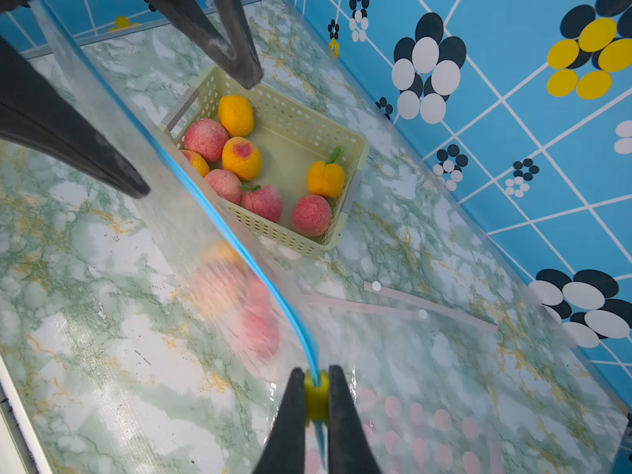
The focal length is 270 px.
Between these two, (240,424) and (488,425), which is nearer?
(240,424)

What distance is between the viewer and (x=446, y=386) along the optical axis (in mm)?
450

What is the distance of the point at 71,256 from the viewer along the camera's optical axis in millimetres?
353

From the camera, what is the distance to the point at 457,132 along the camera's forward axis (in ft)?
1.72

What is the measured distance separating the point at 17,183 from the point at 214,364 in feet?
1.22

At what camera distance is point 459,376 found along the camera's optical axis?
46.3cm

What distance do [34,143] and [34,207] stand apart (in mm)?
415

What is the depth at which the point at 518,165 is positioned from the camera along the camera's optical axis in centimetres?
47.6

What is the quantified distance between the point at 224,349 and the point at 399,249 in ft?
1.12

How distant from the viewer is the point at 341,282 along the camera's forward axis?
1.498 ft

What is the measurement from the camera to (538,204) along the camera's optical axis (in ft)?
1.58

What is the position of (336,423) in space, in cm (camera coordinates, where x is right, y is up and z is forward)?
(0.5, -4.5, 7.0)

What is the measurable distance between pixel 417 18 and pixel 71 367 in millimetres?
724

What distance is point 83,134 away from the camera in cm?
7.9

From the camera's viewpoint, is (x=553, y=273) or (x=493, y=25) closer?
(x=493, y=25)

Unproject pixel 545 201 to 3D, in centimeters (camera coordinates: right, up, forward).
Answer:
(39.4, 5.7, 47.3)

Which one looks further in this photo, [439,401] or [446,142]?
[446,142]
